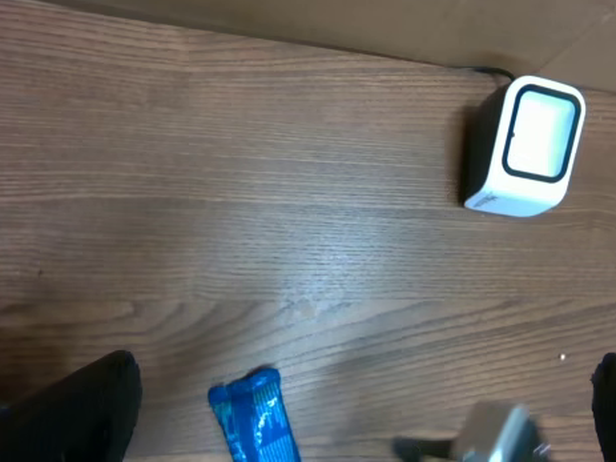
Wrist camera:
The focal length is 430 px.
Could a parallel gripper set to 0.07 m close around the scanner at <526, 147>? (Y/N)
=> N
